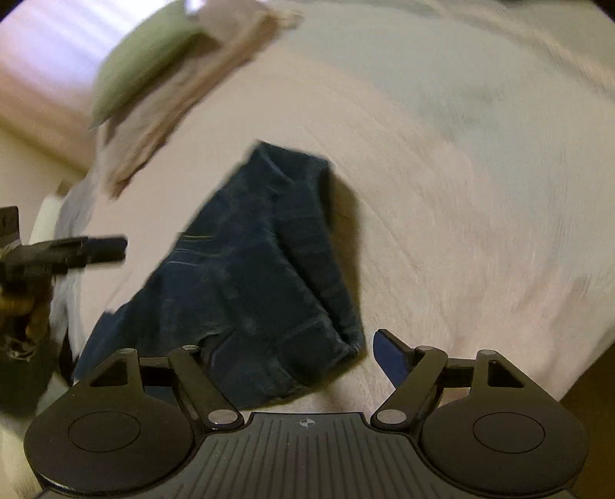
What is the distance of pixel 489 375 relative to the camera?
0.233 feet

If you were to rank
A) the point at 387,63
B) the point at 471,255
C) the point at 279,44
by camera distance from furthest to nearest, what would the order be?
the point at 279,44
the point at 387,63
the point at 471,255

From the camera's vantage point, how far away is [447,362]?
79mm

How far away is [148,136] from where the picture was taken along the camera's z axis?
2.090 ft

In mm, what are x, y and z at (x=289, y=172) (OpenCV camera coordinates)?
(-7, -75, 229)

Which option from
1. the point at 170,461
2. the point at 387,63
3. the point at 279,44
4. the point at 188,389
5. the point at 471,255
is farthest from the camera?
the point at 279,44

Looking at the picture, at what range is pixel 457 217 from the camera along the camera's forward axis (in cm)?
18.0

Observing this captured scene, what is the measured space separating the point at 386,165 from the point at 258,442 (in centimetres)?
23.4

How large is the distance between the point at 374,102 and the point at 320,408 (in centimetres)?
29.8

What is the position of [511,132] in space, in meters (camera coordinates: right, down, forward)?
(0.182, -0.112, 0.171)

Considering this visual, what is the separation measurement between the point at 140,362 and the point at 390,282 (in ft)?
0.544

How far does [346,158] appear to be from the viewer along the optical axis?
25.7 cm

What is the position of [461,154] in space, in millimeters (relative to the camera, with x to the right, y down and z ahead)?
(135, -90, 194)

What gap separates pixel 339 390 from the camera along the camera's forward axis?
0.188 metres

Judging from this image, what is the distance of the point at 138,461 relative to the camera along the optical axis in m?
0.038

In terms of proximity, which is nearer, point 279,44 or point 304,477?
point 304,477

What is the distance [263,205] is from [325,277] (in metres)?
0.082

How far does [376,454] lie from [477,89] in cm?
31.0

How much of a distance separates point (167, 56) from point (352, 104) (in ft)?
1.936

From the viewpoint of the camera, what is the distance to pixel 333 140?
27.5 centimetres

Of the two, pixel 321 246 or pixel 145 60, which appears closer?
pixel 321 246

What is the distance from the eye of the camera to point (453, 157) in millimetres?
198

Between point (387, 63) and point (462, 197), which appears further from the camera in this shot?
point (387, 63)
